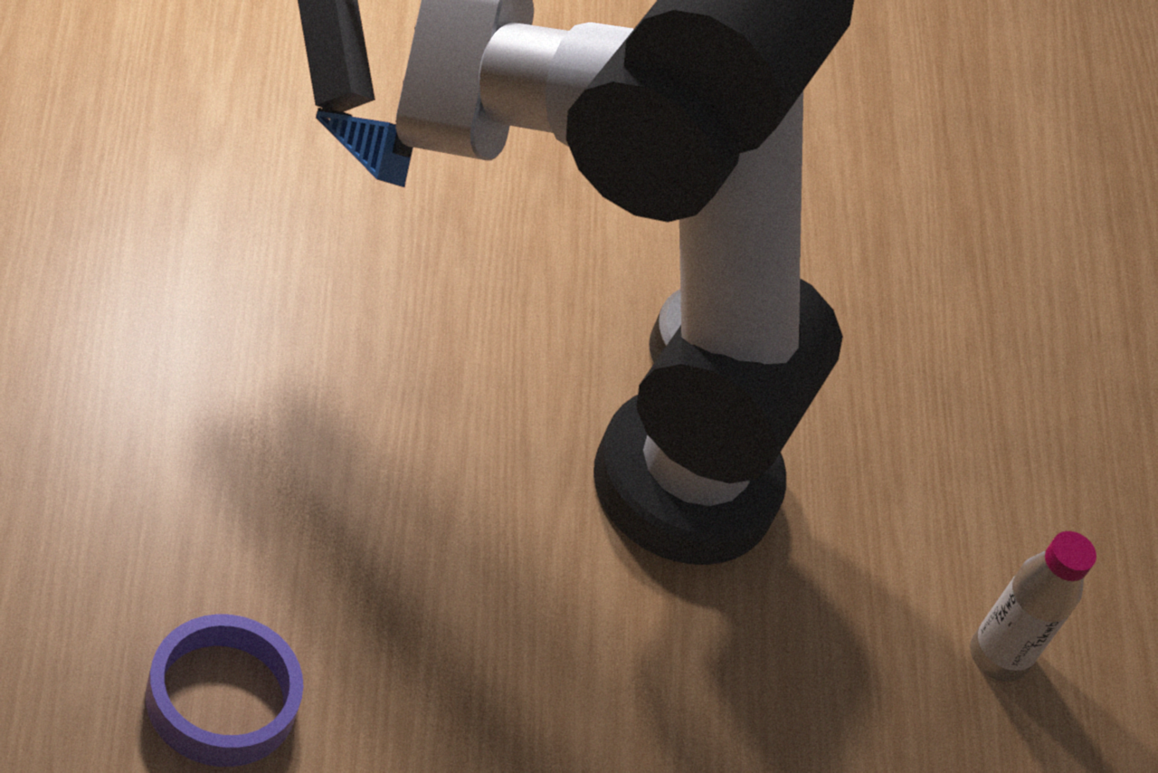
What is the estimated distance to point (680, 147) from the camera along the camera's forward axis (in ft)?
4.916

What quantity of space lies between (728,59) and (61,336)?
0.532m

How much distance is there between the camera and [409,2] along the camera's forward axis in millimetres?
2013

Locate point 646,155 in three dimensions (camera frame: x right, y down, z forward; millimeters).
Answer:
(39, -132, 1515)

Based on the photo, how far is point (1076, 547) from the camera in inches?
66.42

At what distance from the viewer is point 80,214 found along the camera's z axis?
1.811 metres

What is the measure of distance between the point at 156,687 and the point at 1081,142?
0.918 metres

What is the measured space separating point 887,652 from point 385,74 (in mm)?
572

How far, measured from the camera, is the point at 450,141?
5.272 ft

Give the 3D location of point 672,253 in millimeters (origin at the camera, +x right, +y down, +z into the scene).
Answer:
(68, -96, 1926)

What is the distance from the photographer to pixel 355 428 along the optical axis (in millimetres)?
1761

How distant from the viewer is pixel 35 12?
191.2 cm

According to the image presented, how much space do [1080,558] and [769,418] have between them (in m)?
0.225

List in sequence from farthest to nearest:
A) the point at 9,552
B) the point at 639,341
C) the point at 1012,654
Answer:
the point at 639,341 → the point at 1012,654 → the point at 9,552

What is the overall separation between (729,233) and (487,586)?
0.985ft

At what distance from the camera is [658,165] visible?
1516mm

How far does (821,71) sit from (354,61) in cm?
53.4

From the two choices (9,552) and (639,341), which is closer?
(9,552)

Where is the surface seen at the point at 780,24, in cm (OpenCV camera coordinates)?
(11.1, -20.0, 146.4)

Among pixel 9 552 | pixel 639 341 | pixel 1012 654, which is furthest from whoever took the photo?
pixel 639 341

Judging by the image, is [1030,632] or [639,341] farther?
[639,341]

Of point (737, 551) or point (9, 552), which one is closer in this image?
point (9, 552)

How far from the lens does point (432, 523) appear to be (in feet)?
5.679
